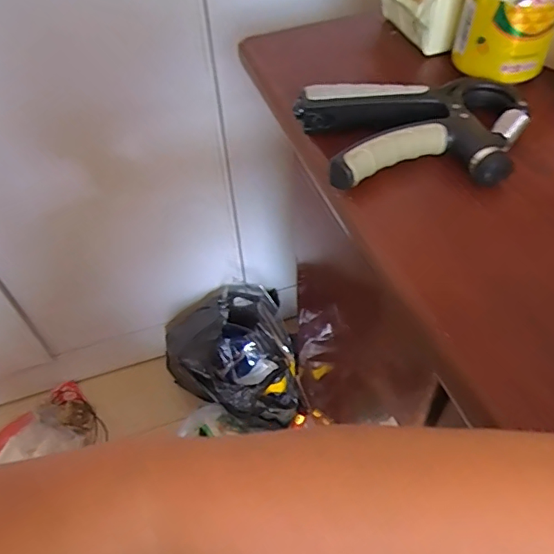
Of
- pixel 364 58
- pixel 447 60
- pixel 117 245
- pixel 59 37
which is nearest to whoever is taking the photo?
pixel 447 60

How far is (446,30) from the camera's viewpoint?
1.261 feet

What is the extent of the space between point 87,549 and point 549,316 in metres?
0.25

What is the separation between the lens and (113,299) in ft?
3.32

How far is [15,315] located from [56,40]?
1.444 feet

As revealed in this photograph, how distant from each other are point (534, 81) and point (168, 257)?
71.9 cm

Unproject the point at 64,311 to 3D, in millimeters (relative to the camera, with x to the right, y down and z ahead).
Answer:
(-433, 70, 1022)

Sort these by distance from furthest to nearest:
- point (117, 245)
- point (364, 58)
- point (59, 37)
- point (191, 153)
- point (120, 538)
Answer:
point (117, 245), point (191, 153), point (59, 37), point (364, 58), point (120, 538)

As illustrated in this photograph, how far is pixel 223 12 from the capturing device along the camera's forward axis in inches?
23.73

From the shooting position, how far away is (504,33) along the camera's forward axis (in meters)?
0.34

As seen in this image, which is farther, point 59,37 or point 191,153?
point 191,153

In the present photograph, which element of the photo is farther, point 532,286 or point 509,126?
point 509,126

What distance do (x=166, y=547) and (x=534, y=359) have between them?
21.1cm

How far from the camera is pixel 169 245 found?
95.2cm

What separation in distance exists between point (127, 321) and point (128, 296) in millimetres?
52

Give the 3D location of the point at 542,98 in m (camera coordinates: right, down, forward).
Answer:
(0.197, -0.133, 0.372)

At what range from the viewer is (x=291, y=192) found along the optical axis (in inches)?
32.97

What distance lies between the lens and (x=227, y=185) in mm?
828

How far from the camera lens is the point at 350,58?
467 mm

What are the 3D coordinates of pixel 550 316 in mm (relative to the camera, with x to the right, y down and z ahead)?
(152, 22, 278)

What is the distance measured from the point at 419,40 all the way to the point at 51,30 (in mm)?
387

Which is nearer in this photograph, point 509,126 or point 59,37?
point 509,126

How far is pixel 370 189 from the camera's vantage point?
317 millimetres
